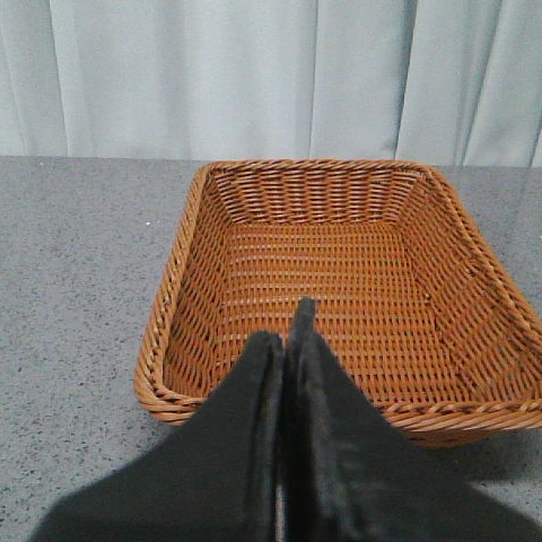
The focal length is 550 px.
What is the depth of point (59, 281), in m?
0.487
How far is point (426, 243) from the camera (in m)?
0.500
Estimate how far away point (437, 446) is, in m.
0.336
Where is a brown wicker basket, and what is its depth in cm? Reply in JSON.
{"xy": [350, 295], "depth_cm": 46.6}
